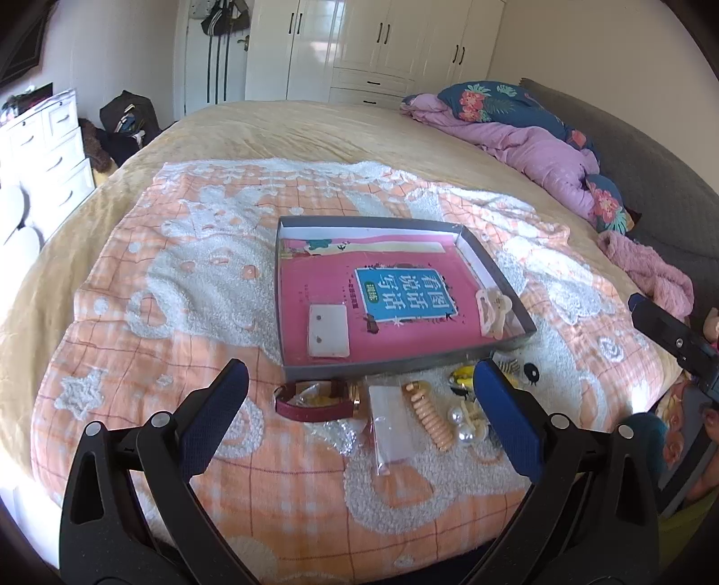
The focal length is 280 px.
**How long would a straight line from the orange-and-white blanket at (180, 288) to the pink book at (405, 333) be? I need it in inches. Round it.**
11 in

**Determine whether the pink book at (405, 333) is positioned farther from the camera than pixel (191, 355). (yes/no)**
yes

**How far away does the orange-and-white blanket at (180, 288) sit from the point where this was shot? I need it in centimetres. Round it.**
28 cm

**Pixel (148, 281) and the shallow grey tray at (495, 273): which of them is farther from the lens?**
the shallow grey tray at (495, 273)

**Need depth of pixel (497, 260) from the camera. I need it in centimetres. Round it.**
45 cm

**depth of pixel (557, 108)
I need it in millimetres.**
1169 mm

